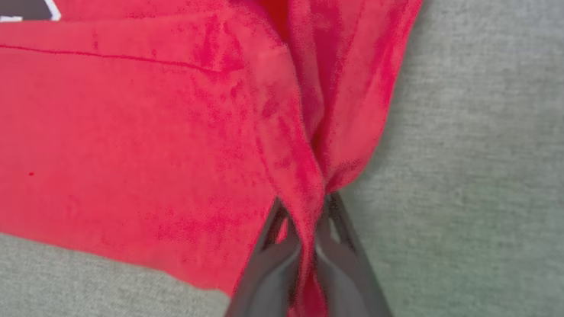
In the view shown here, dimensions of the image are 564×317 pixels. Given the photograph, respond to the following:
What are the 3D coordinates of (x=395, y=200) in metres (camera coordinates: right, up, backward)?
(0.035, -0.013, -0.112)

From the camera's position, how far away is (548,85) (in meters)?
0.103

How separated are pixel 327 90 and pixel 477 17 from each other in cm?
5.0

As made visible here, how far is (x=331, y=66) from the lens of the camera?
4.52 inches

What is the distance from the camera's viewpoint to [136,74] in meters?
0.139

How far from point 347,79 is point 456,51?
0.113ft

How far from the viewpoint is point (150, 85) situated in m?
0.137

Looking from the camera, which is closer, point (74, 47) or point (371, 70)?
point (371, 70)

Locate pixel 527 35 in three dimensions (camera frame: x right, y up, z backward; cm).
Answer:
(7.2, 3.6, -10.5)

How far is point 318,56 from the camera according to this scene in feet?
0.378

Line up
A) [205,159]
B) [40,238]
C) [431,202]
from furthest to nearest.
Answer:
[40,238], [205,159], [431,202]

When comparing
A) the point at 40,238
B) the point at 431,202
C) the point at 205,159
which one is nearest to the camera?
the point at 431,202

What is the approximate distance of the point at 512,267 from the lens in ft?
0.334

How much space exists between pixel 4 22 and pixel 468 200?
191mm

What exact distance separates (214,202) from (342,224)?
5.4 cm

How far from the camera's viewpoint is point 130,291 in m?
0.140

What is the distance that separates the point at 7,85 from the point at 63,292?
0.087m

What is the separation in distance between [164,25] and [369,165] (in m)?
0.086

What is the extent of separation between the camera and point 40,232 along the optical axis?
151 mm

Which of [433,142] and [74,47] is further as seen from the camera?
[74,47]

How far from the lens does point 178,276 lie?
5.26 inches

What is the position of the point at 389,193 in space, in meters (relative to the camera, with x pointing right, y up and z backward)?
(0.033, -0.011, -0.113)

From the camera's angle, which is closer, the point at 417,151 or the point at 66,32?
the point at 417,151
